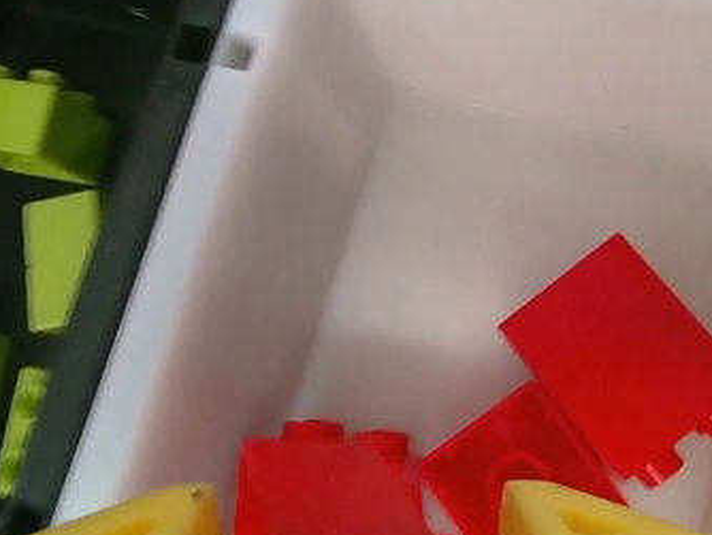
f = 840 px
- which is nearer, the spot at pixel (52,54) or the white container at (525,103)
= white container at (525,103)
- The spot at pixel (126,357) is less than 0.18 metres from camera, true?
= yes
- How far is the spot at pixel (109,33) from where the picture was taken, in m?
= 0.242
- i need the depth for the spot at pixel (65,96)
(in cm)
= 21.3
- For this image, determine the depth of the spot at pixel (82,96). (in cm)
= 22.0
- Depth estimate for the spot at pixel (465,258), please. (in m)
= 0.209
